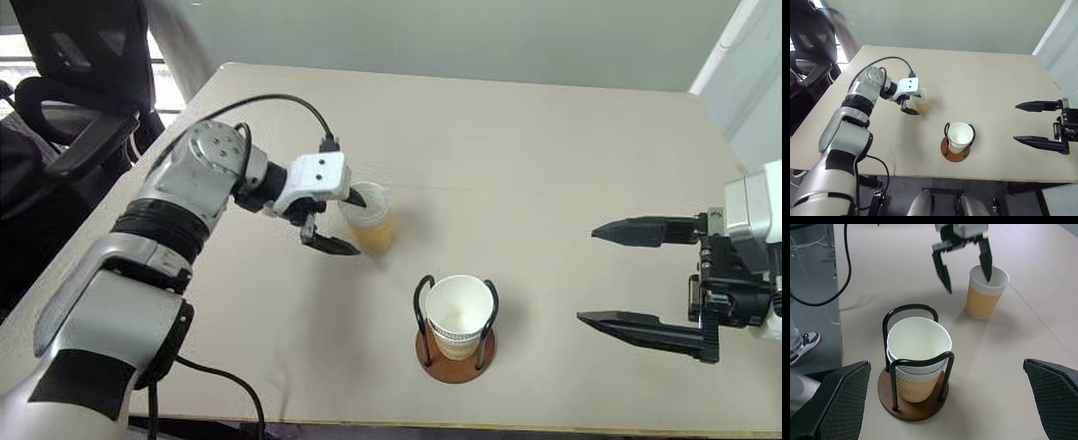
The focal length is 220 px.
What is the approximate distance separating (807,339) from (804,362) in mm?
124

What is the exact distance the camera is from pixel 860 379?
0.289 feet

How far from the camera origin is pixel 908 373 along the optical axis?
242 millimetres

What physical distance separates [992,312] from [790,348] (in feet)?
3.11

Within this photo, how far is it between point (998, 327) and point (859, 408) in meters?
0.40

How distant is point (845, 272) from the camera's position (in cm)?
49.8

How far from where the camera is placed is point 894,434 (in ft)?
0.92

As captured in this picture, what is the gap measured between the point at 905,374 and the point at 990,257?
0.27 meters

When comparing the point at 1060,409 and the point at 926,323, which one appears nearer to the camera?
the point at 1060,409

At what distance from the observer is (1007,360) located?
392 millimetres

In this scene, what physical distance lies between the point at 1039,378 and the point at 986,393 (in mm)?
261

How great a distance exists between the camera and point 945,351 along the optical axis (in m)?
0.26

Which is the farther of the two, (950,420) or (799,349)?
(799,349)

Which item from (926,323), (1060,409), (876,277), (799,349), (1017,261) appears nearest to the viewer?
(1060,409)

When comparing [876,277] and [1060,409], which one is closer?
[1060,409]

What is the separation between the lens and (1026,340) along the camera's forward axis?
0.43 meters

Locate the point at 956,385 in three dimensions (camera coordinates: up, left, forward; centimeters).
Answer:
(-8.4, -3.6, 34.3)

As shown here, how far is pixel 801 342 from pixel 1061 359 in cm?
108.7

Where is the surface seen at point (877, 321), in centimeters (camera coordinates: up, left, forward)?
(1.9, 10.7, 41.3)

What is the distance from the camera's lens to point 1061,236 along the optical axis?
811 millimetres

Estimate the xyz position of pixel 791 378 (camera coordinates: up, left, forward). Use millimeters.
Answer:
(-92, 281, 417)

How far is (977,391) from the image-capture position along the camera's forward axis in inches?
13.42

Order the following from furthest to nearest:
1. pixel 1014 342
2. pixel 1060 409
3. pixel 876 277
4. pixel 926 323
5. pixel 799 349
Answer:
pixel 799 349
pixel 876 277
pixel 1014 342
pixel 926 323
pixel 1060 409
